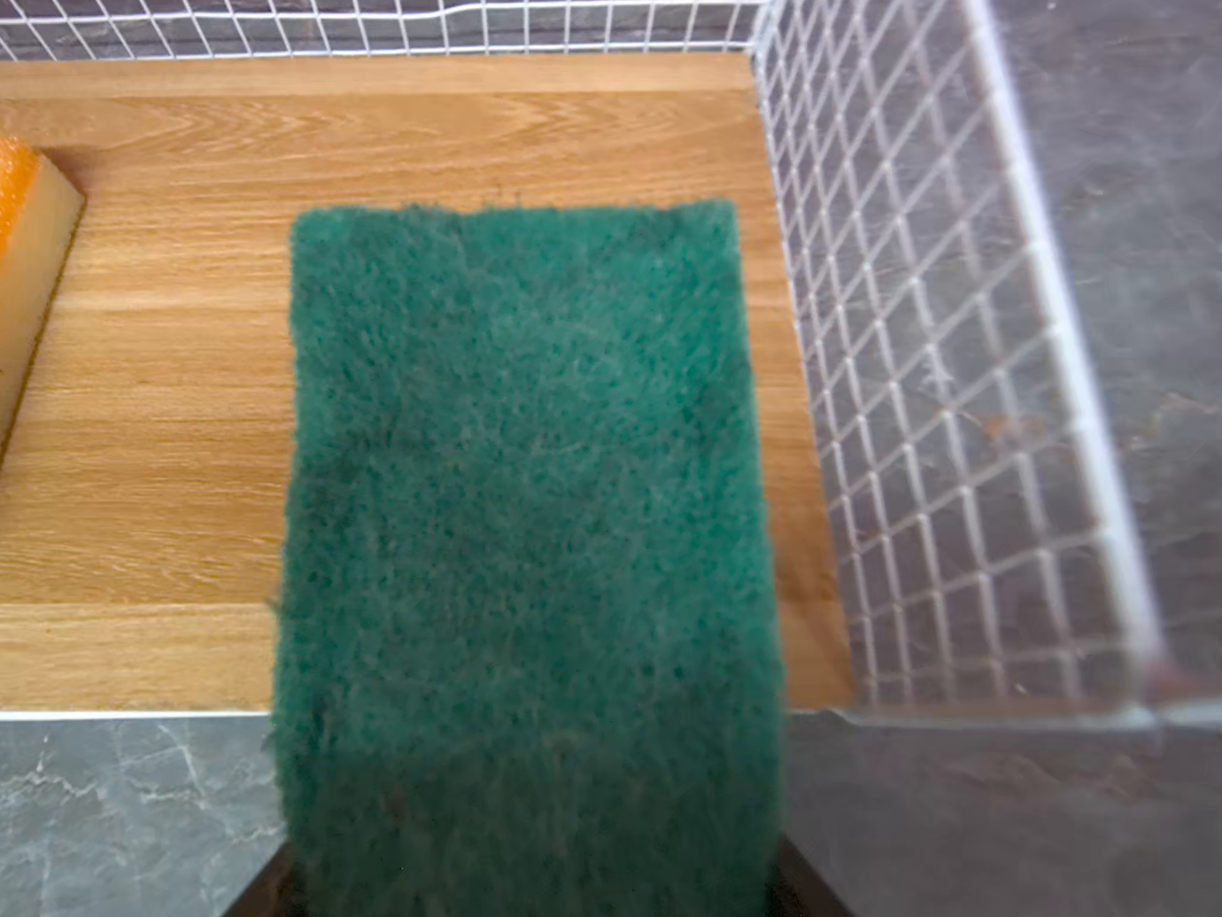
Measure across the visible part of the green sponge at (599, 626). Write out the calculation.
Physical size ≈ 6.6 cm
Opposite edges: (280, 636), (774, 621)
Apparent size = √((774 - 280)² + (636 - 621)²) = 494 px
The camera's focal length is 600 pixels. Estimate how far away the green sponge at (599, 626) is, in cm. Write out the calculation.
Depth = focal length · physical size / apparent size = 600 · 6.6 / 494 = 8.0 cm
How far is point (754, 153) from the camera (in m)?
0.181
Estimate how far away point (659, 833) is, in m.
0.074
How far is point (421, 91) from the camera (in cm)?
19.0
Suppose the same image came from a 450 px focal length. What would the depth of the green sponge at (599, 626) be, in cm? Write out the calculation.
Depth = focal length · physical size / apparent size = 450 · 6.6 / 494 = 6.0 cm
